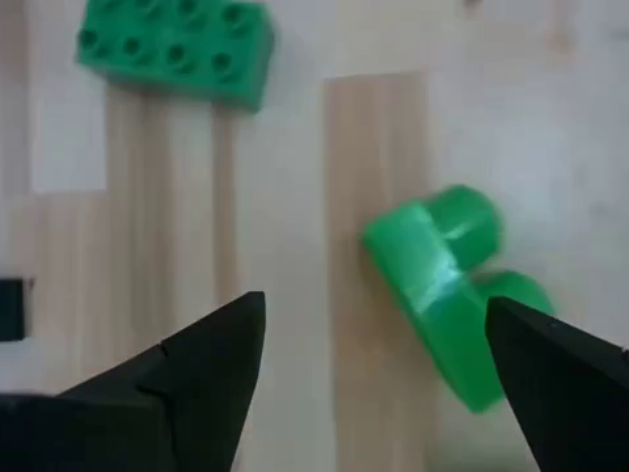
At what distance from the camera does the small green brick located at (443,283) appear?

12.7 centimeters, roughly.

Can you tell me which is farther away, the surface at (459,236) or the surface at (219,359)?

The surface at (459,236) is farther.

What's the camera depth reading for the surface at (47,142)?

It's about 17.7 centimeters away.

How far is the longer green brick located at (173,49) from where the picture was taken?

Roughly 14.7 centimeters from the viewpoint.

camera to the surface at (191,240) distance pls

16.7 centimeters from the camera.

